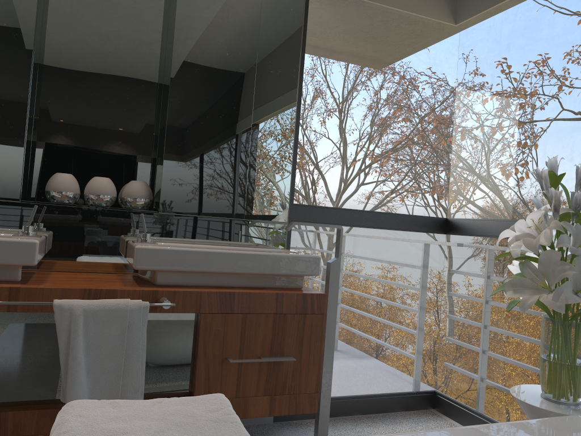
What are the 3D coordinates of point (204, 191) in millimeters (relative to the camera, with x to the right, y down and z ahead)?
(-393, -98, 2299)

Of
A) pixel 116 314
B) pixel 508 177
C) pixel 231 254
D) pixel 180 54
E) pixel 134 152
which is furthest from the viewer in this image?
pixel 508 177

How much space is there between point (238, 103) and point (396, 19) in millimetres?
6902

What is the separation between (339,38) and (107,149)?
644 centimetres

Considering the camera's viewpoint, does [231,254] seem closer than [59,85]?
Yes

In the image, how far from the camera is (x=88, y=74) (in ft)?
7.64

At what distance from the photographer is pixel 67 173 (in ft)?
7.53

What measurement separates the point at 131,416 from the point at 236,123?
5.55ft

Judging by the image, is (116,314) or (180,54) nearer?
(116,314)

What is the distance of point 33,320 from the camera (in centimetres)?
168

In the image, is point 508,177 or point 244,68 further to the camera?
point 508,177

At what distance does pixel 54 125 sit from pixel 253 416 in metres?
1.53

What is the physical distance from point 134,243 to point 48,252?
422 mm

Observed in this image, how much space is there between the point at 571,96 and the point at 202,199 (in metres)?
3.55

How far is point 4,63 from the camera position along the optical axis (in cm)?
199

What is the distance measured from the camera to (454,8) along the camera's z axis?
2860 mm

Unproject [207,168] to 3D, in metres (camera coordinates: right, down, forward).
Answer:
(-0.38, -0.20, 2.30)

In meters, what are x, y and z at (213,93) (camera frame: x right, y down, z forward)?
(-0.36, -0.55, 2.31)

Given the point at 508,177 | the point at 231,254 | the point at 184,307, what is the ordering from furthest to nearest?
the point at 508,177 > the point at 231,254 > the point at 184,307

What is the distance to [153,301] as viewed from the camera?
1780 millimetres

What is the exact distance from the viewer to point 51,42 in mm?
2268

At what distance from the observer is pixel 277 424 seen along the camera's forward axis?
2.46m

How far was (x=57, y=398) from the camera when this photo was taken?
171 cm
